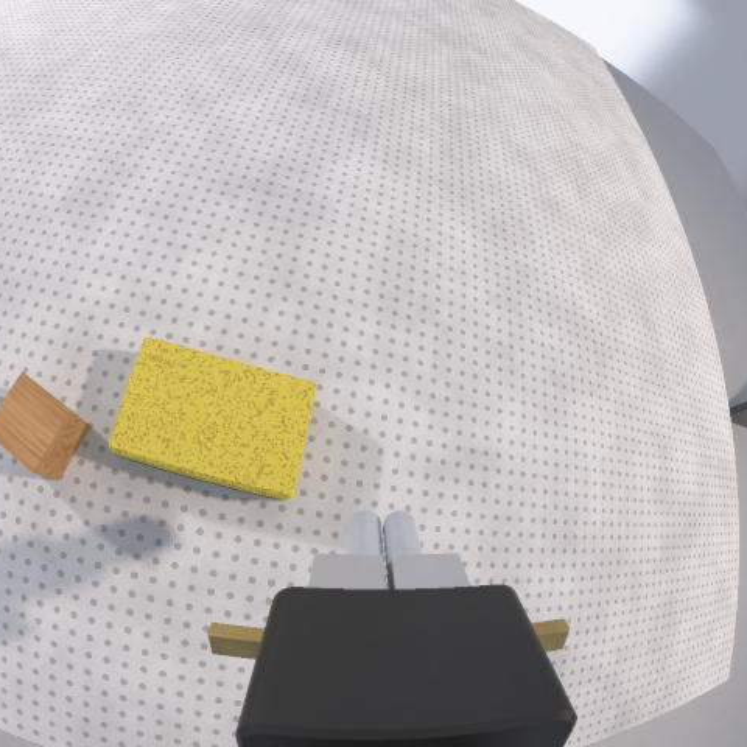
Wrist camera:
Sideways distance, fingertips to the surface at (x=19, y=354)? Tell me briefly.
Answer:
About 23.0 centimeters left.
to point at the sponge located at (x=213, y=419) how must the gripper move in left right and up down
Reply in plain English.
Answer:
8.8 centimeters left and 3.4 centimeters up to line up with the sponge located at (x=213, y=419).
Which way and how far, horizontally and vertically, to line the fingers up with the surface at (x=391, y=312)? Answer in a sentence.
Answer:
1.3 centimeters right and 8.8 centimeters up should do it.
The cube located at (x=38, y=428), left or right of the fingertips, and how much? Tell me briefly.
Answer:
17.6 centimeters left or so.
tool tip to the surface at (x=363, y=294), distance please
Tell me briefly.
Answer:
18.2 centimeters from the fingertips.
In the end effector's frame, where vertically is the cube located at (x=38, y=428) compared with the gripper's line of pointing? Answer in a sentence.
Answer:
Moving 3.7 centimeters up aligns it.
